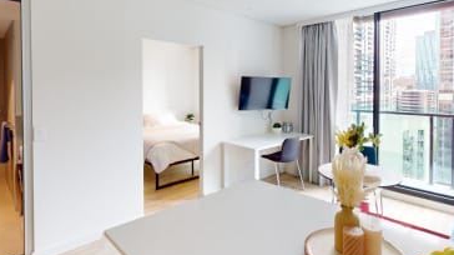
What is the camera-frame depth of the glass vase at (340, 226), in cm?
93.1
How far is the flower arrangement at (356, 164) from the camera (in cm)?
90.2
